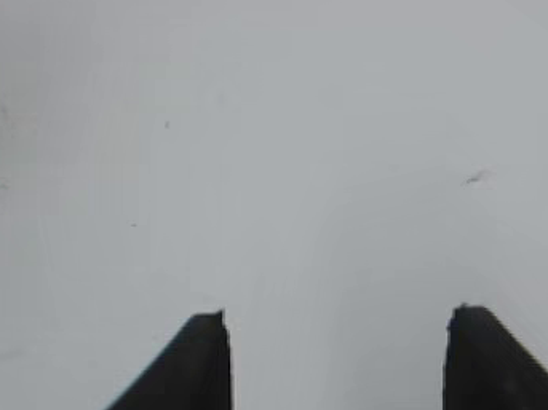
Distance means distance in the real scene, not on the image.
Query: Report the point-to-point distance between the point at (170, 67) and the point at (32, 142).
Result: 0.082 m.
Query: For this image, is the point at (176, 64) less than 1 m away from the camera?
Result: Yes.
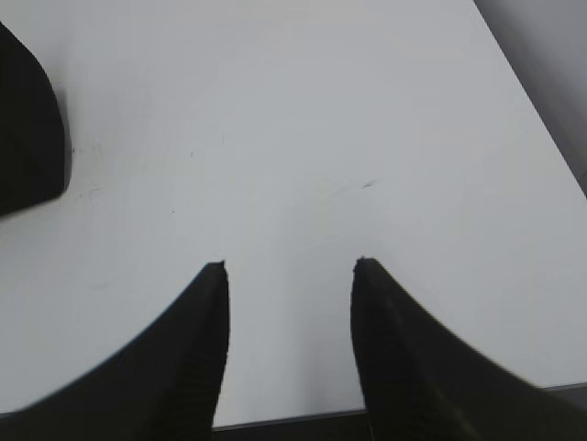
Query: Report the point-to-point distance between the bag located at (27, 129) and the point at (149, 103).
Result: 0.117 m.
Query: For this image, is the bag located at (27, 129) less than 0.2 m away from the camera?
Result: No.
